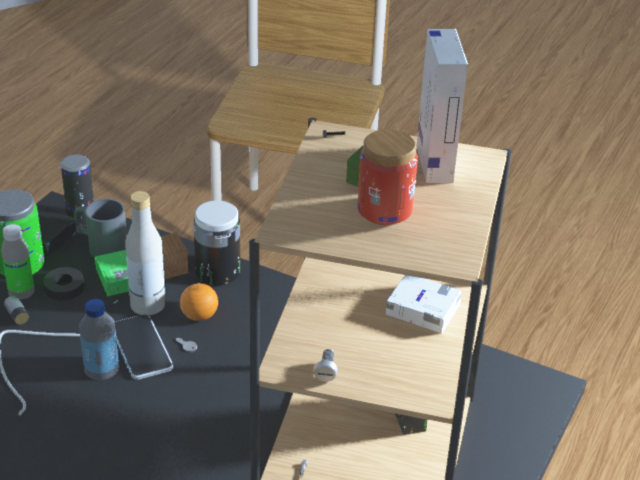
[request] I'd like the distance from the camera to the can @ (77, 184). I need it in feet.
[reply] 7.3 feet
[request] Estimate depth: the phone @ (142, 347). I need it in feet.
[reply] 6.7 feet
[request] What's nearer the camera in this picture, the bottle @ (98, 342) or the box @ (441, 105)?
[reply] The box
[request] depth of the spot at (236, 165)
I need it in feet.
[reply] 13.3 feet
